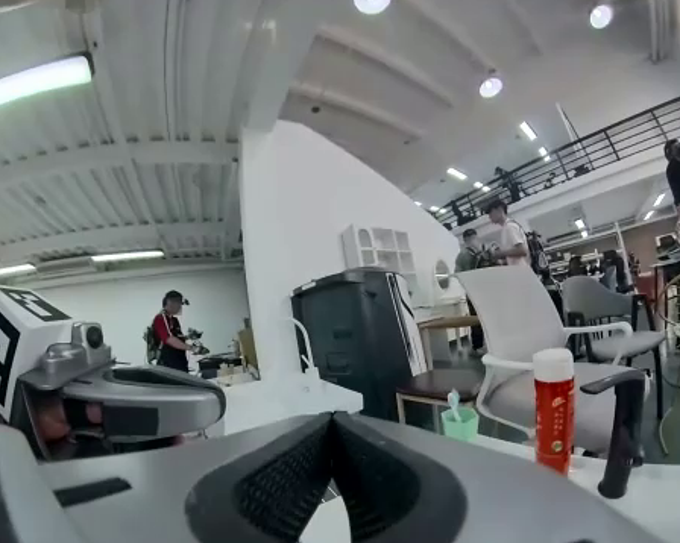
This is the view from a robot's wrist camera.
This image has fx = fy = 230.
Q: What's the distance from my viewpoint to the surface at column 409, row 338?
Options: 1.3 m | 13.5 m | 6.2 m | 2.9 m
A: 1.3 m
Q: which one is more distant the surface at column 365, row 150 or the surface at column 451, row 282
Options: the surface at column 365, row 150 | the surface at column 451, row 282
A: the surface at column 365, row 150
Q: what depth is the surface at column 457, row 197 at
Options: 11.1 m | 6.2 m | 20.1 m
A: 6.2 m
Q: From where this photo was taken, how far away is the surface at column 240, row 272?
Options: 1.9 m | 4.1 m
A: 4.1 m
